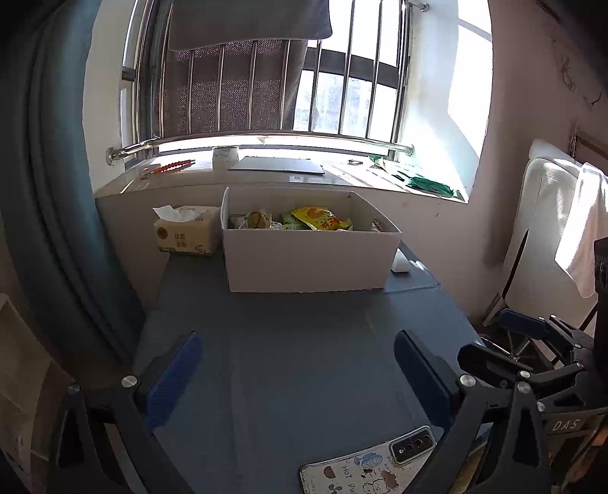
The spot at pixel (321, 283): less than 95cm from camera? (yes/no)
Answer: Yes
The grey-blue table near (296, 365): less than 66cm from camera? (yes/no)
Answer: Yes
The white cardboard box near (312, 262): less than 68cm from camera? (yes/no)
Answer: Yes
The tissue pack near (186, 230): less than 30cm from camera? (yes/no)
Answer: No
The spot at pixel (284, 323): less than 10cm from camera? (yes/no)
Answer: No
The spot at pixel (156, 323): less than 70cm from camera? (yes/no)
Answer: Yes
